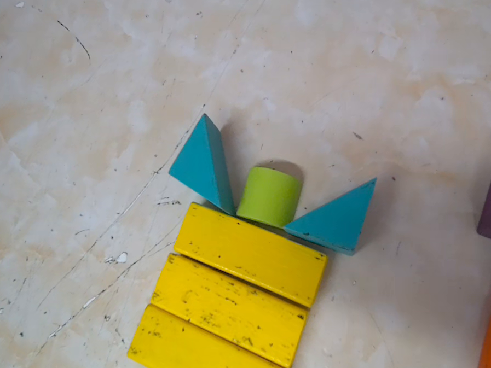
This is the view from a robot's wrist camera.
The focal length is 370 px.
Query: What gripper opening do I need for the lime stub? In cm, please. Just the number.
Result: 3.4
